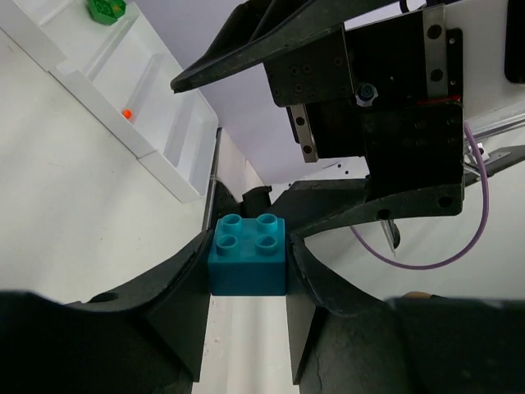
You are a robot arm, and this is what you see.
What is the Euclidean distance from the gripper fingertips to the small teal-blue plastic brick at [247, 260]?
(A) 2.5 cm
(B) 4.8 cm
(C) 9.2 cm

A

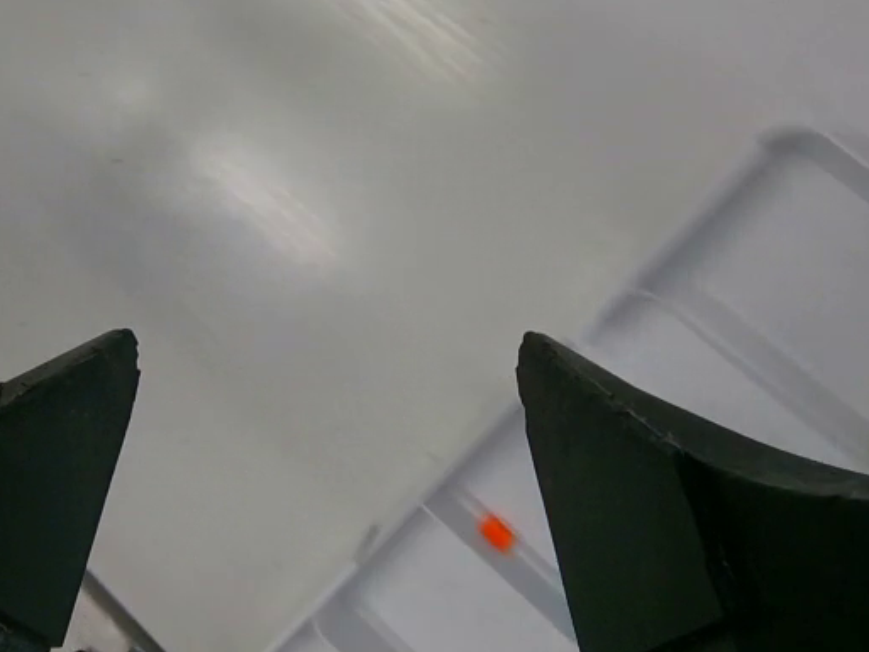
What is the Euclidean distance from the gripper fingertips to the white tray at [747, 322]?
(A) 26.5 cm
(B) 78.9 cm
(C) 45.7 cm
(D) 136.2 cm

A

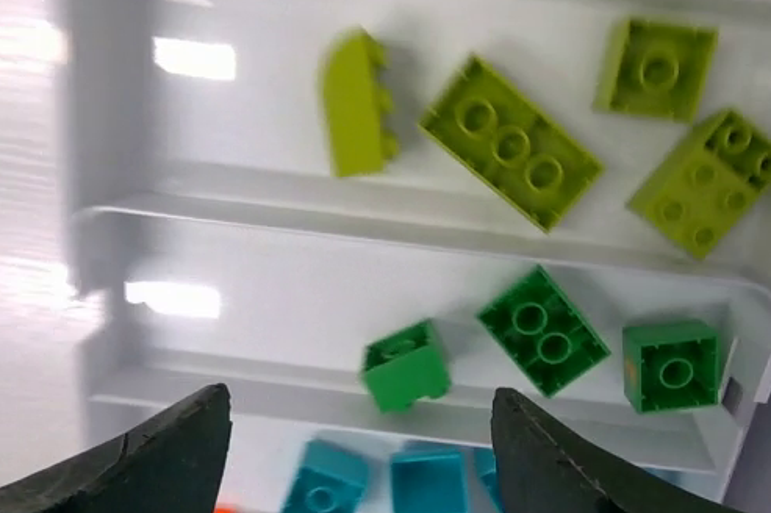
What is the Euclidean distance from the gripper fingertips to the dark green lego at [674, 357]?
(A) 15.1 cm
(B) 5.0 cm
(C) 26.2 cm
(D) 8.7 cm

A

